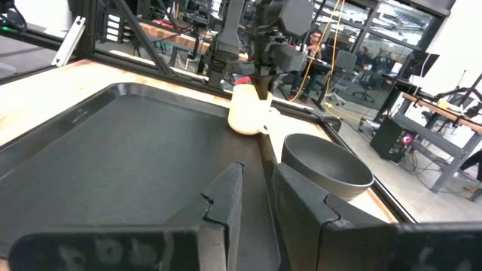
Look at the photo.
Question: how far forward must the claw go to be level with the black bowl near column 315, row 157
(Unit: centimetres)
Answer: 32.7 cm

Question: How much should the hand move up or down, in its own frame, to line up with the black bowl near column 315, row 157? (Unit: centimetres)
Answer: Down: 14.7 cm

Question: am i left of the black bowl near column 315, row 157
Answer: Yes

